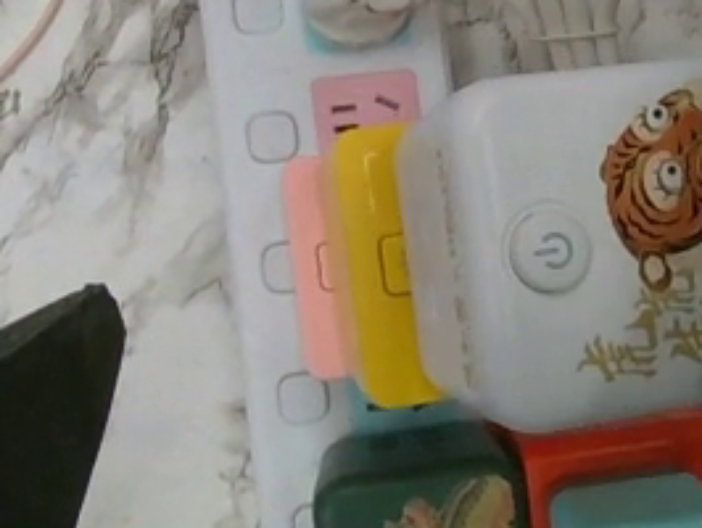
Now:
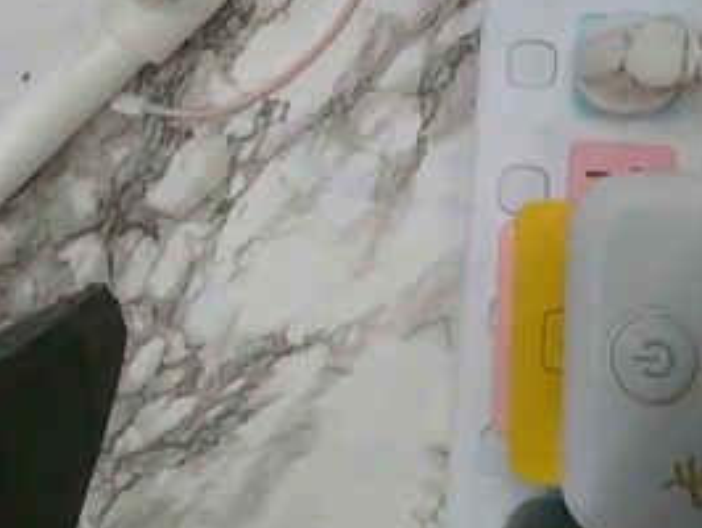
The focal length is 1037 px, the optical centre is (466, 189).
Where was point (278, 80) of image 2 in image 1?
[3, 70]
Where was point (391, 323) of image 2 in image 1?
[164, 295]
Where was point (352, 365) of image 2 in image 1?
[133, 344]
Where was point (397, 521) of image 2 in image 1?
[207, 487]
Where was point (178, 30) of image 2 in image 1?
out of view
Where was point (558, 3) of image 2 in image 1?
out of view
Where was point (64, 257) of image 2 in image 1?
out of view
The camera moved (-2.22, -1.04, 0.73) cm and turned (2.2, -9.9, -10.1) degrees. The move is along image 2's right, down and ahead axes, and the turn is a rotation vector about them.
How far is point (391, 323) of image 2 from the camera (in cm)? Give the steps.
In image 1: (164, 295)
Lens distortion: small
With the camera's turn undone = (164, 295) rotated by (-2.2, 9.9, 10.1) degrees = (333, 293)
Shift in x = 333 − 391 = -58 px
Pixels from centre = 333 − 466 = -133 px
Depth = (focal length × move right − pixels from centre × move ahead) / shift = (1037 × (-2.22) − (-133) × 0.73) / (-58) = (-2302.14 − (-97.09)) / (-58) = -2205.05 / (-58) = 38.0 cm
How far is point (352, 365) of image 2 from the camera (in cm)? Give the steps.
In image 1: (133, 344)
Lens distortion: small
With the camera's turn undone = (133, 344) rotated by (-2.2, 9.9, 10.1) degrees = (296, 334)
Shift in x = 296 − 352 = -56 px
Pixels from centre = 296 − 466 = -170 px
Depth = (focal length × move right − pixels from centre × move ahead) / shift = (1037 × (-2.22) − (-170) × 0.73) / (-56) = (-2302.14 − (-124.1)) / (-56) = -2178.04 / (-56) = 38.9 cm
